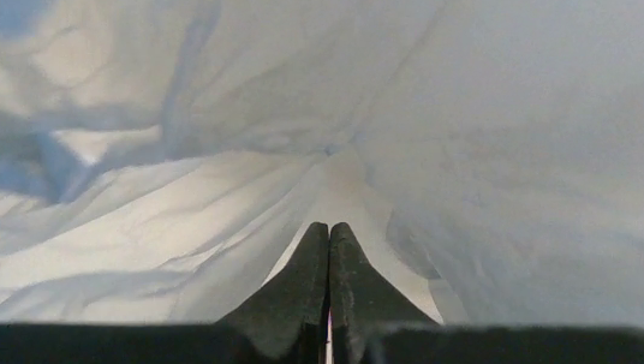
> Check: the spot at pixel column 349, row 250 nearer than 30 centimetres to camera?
Yes
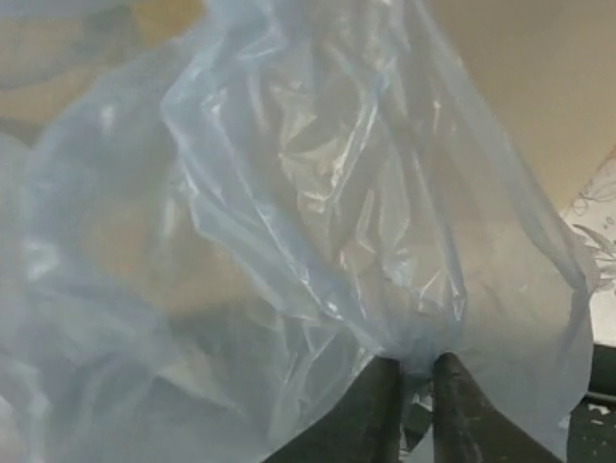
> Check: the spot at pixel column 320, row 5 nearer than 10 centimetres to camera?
No
